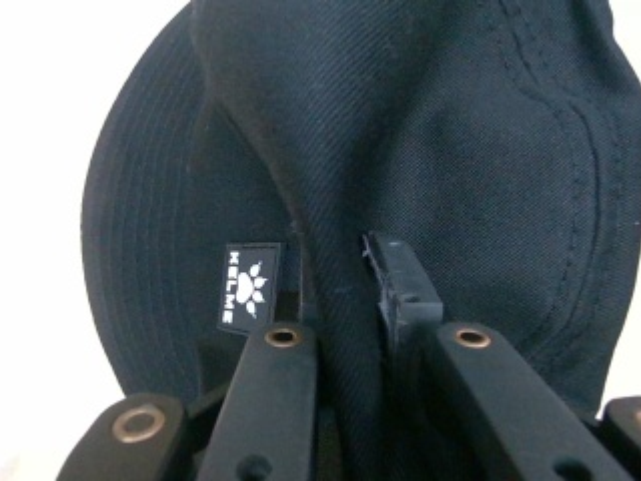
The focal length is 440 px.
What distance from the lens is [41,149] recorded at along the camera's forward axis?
209 mm

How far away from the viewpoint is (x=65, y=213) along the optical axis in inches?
8.29

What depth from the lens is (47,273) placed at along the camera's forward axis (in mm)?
211

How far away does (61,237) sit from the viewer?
0.21m

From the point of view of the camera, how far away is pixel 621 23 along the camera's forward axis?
224 millimetres

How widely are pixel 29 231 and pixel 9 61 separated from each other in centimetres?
8.4

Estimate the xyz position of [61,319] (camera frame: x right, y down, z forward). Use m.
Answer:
(-0.128, 0.039, 0.212)

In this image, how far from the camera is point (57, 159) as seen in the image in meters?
0.21

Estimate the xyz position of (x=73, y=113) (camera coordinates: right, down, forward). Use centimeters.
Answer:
(-12.1, -6.2, 21.0)

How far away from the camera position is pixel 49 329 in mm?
212

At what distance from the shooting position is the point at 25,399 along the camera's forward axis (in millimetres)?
212

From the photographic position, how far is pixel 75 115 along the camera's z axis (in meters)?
0.21

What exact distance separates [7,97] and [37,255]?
0.08 metres

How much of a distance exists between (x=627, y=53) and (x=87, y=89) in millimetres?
274

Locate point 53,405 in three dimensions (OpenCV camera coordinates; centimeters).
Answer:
(-13.3, 8.2, 21.3)

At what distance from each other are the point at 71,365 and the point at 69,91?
0.442 ft
